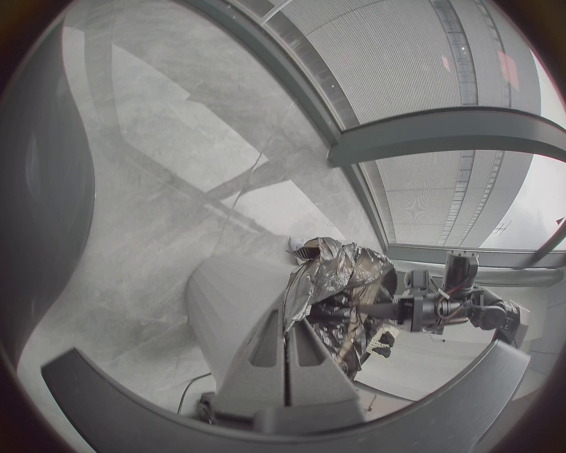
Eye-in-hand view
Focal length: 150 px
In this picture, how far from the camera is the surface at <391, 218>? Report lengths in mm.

1122

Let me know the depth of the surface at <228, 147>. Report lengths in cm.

31.5

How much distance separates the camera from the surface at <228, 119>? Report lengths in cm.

31.3

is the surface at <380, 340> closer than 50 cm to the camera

No.

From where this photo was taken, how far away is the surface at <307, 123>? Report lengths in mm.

525

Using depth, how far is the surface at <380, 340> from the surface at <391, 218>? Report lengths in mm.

1279

